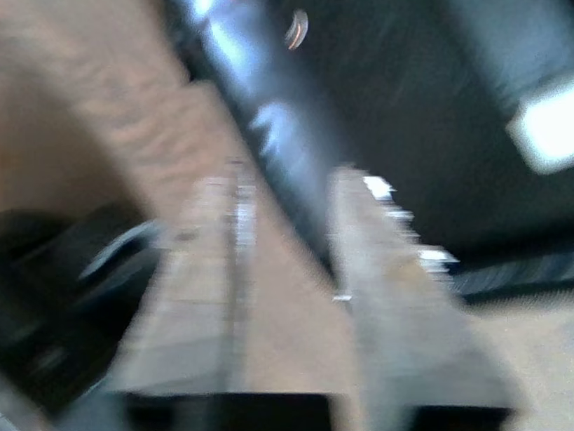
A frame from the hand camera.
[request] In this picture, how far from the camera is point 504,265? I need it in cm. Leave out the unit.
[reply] 35.1
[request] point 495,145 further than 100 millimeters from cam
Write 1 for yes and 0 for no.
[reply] 1
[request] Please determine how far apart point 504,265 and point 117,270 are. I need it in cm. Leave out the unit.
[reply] 34.5
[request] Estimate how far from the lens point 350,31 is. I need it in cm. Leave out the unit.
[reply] 33.6
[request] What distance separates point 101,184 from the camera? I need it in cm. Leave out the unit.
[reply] 57.1
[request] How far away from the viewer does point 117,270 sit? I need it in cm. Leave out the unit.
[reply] 44.1
